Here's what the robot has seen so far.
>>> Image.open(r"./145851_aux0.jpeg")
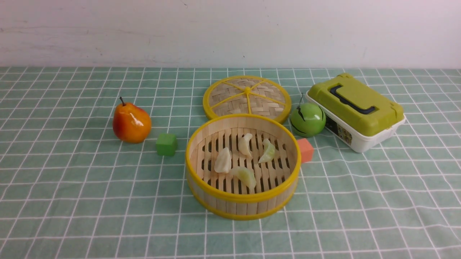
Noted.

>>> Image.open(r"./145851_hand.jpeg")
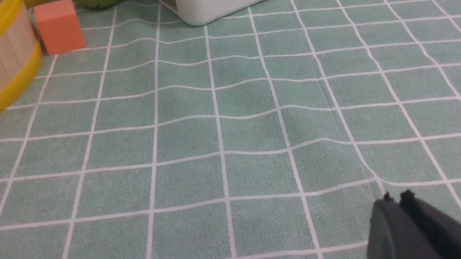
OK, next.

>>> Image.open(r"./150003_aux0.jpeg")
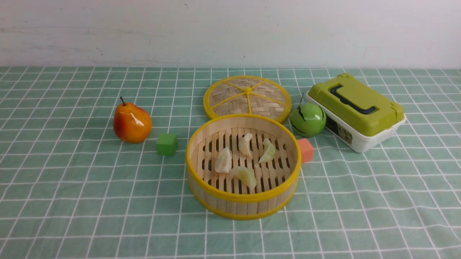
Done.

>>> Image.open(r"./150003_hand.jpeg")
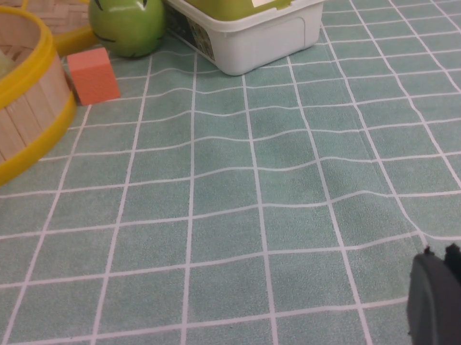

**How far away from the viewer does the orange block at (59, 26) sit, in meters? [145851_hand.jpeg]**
Around 0.385 m

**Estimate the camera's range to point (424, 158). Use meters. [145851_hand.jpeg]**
Around 0.283 m

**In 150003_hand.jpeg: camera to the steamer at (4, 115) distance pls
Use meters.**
Around 0.326 m

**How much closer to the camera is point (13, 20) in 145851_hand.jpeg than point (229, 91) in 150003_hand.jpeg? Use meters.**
0.067 m

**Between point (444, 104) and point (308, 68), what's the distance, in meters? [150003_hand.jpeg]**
Around 0.132 m

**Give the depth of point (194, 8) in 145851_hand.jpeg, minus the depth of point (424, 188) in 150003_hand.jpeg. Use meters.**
0.120 m

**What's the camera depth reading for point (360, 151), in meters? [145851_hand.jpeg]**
Around 0.290 m

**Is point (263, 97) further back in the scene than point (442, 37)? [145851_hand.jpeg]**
No

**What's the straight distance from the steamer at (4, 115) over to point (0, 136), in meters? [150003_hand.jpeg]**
Around 0.016 m

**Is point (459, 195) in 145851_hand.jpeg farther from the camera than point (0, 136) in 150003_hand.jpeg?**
No

